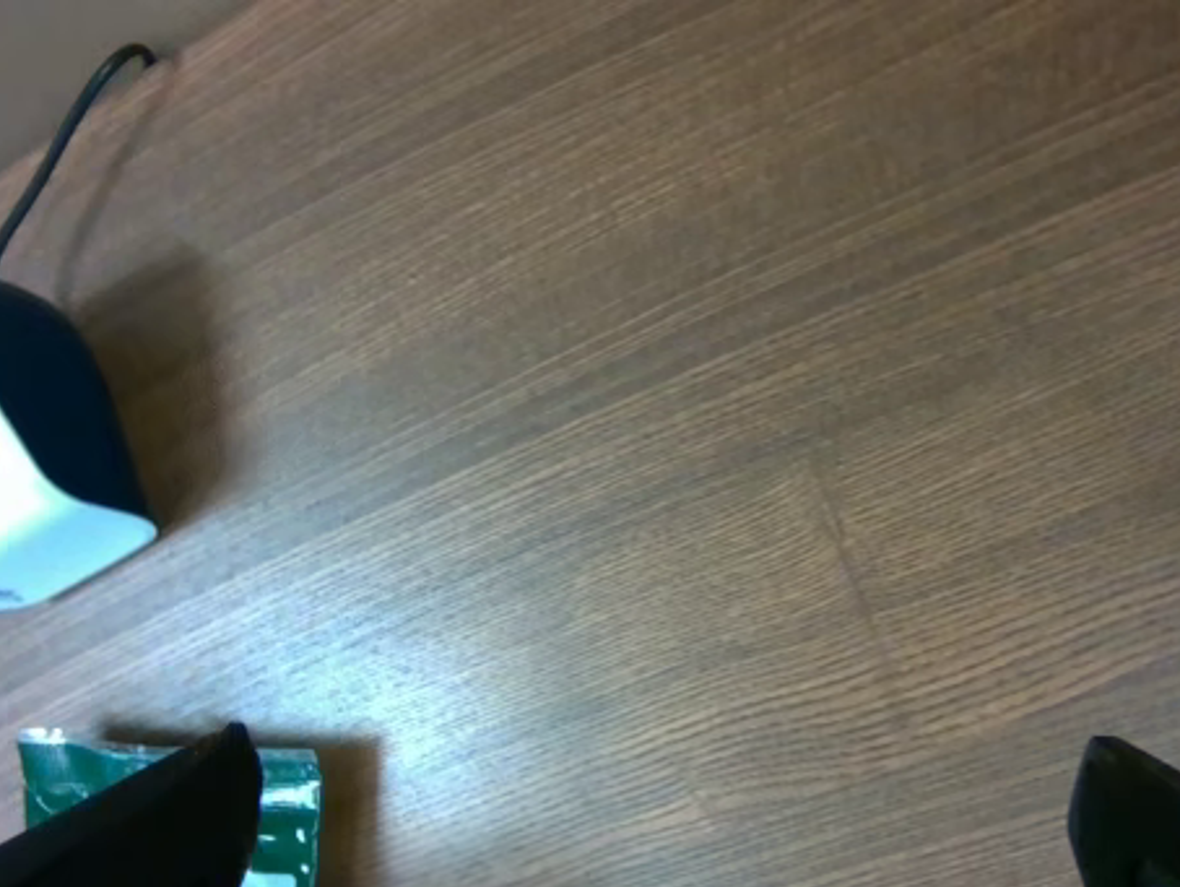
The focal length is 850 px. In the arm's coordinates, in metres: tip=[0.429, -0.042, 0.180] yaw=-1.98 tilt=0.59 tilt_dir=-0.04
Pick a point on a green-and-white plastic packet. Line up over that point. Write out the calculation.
Green-and-white plastic packet: at (68, 766)
Spot straight below the gripper: (800, 640)
Error right in the picture ≈ -0.283 m
Error up in the picture ≈ -0.056 m
Picture right, in the arm's axes = (cos(yaw), sin(yaw)) = (cos(-1.98), sin(-1.98)) = (-0.398, -0.917)
Picture up, in the arm's axes = (-sin(yaw), cos(yaw)) = (0.917, -0.398)
Move = error right × picture right + error up × picture up = -0.283 × (-0.398, -0.917) + (-0.056) × (0.917, -0.398) = (0.061, 0.282) m
Target = tip + move = (0.429, -0.042) + (0.061, 0.282) = (0.490, 0.240) m
Distance to move = √(0.061² + 0.282²) = 0.289 m
Already lined up (within 0.02 m)? 0.289 ≥ 0.02, so no
